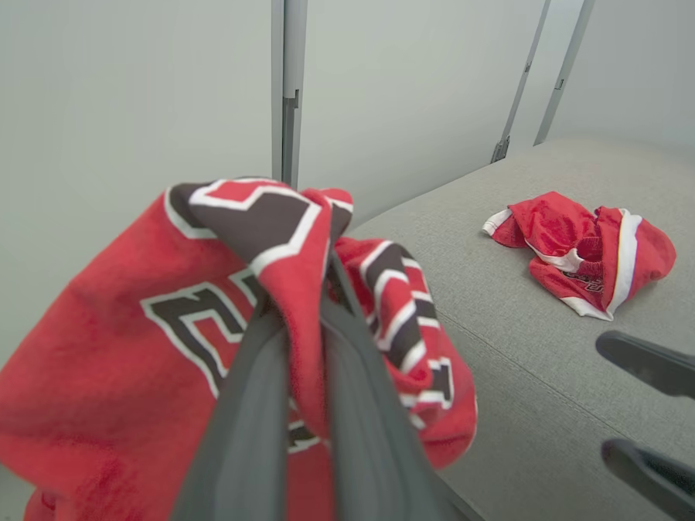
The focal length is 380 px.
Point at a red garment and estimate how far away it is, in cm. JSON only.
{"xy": [603, 251], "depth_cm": 40.8}
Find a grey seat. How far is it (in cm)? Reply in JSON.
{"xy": [561, 402], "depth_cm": 35.6}
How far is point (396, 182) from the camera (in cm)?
105.7
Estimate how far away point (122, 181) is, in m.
0.525
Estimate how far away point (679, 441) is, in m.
0.307
